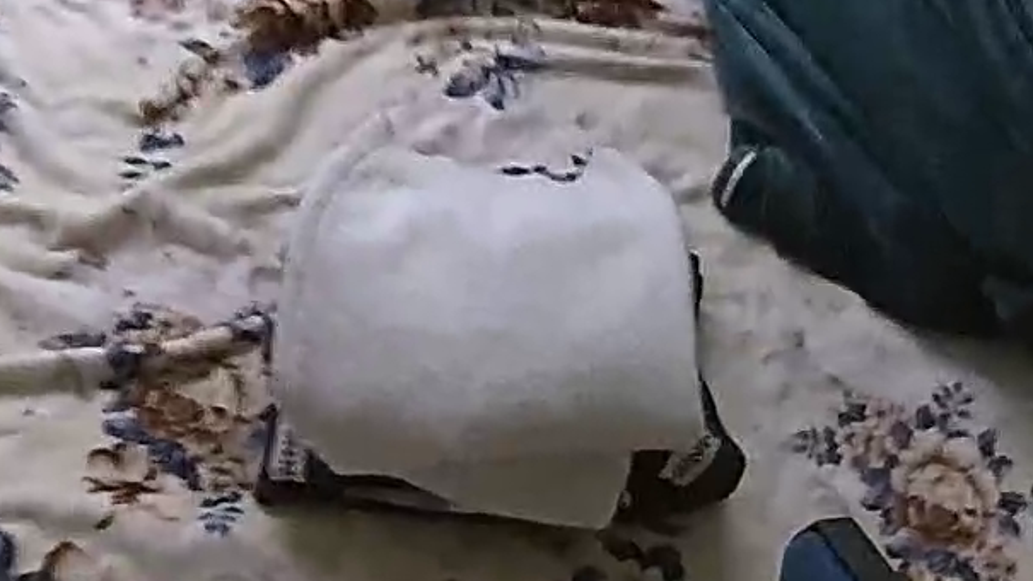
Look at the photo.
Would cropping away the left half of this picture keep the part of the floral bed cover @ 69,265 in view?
no
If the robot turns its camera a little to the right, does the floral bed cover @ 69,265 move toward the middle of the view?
no
